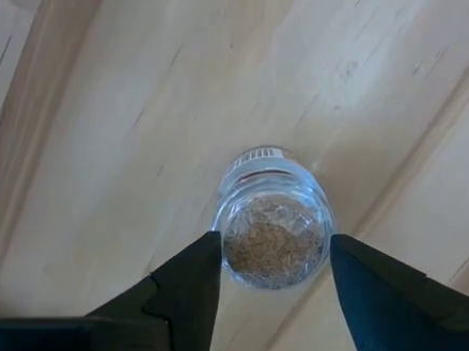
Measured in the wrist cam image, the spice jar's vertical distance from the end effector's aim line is 1.2 cm up.
